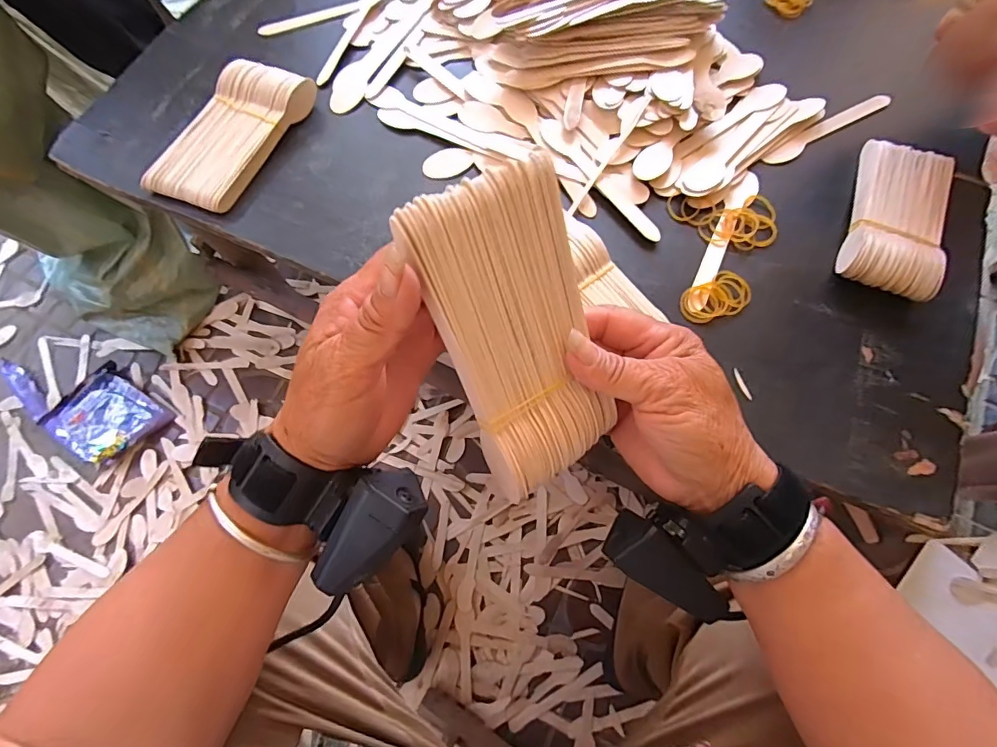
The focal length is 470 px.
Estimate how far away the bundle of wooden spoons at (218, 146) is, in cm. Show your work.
Opposite edges: (283, 69), (183, 202)
Actual size ≈ 15.8 cm
Size in pixels = √((283 − 183)² + (202 − 69)²) = 166 px
Distance = focal length × actual size ÷ size in pixels = 470 × 15.8 ÷ 166 = 44.7 cm
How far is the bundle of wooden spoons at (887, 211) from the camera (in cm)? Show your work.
Opposite edges: (917, 149), (884, 291)
Actual size ≈ 13.1 cm
Size in pixels = √((917 − 884)² + (291 − 149)²) = 146 px
Distance = focal length × actual size ÷ size in pixels = 470 × 13.1 ÷ 146 = 42.2 cm
